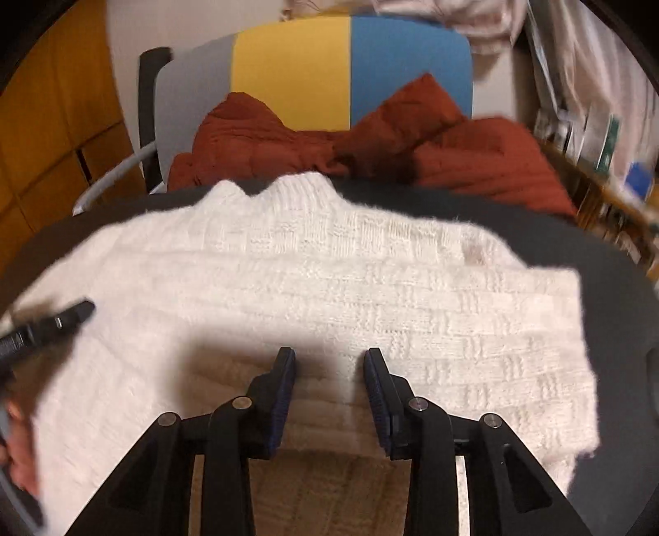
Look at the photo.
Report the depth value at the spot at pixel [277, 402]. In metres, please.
0.081

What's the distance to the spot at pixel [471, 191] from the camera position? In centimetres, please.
31.0

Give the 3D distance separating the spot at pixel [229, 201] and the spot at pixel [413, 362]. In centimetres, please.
18.7

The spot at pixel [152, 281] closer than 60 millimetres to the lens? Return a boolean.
False

